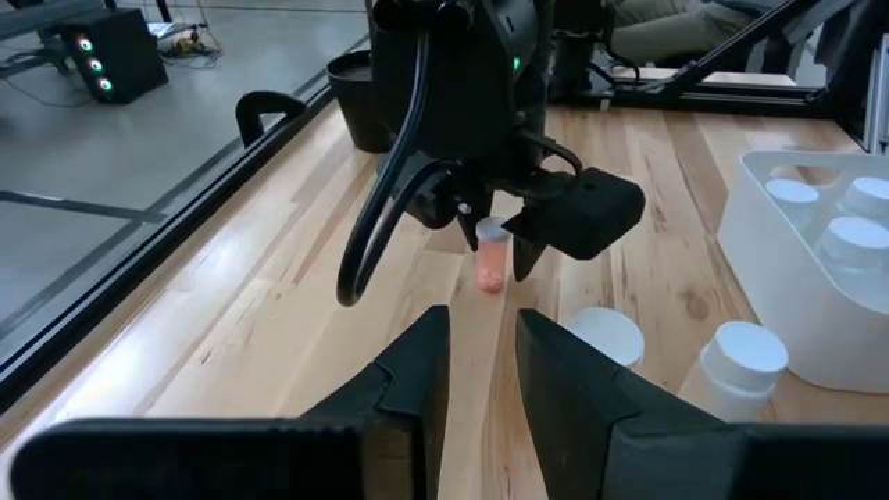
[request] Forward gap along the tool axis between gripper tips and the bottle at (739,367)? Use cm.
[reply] Around 10.7 cm.
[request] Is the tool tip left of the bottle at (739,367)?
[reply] Yes.
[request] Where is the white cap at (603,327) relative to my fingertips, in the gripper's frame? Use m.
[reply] 0.081 m right, then 0.075 m down, then 0.137 m forward.
